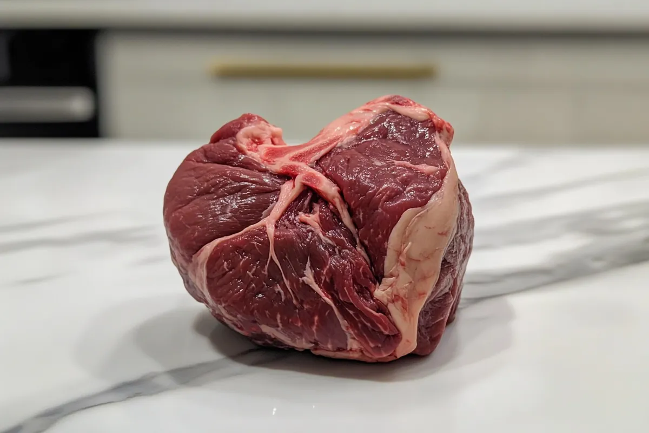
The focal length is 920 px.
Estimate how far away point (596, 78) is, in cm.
92.3
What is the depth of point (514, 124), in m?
0.94
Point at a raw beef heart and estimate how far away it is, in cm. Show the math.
Location: (327, 231)
Endpoints: (166, 225), (472, 238)
Apparent span = sqrt((472 - 166)**2 + (238 - 225)**2) = 306 px
Real span ~ 15.4 cm
Distance from the camera = focal length * real span / apparent span = 920 * 15.4 / 306 = 46.3 cm
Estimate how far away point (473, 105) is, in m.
0.92
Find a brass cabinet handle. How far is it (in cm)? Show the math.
Location: (324, 71)
Endpoints: (213, 71), (435, 72)
Apparent span = sqrt((435 - 213)**2 + (72 - 71)**2) = 222 px
Real span ~ 22.0 cm
Distance from the camera = focal length * real span / apparent span = 920 * 22.0 / 222 = 91.2 cm
